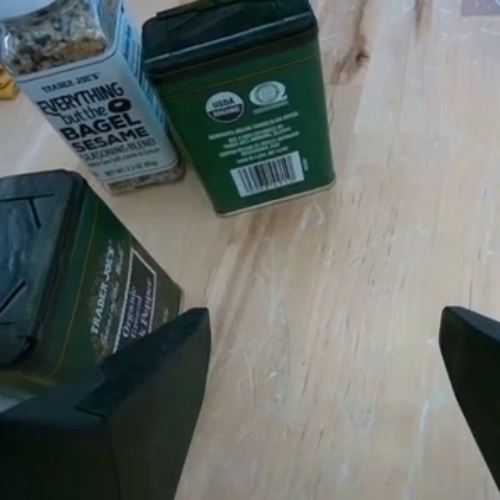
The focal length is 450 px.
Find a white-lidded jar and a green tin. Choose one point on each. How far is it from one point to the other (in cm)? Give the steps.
White-lidded jar: pixel (68, 40), depth ≈ 15.6 cm
Green tin: pixel (232, 49), depth ≈ 14.1 cm
Gap across the image ≈ 6.0 cm
Depth gap = 15.6 - 14.1 = 1.5 cm
Total distance = √(gap across the image² + depth gap²) = √(6.0² + 1.5²) = 6.2 cm
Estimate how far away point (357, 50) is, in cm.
24.8
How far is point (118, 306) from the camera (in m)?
0.140
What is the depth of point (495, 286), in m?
0.171
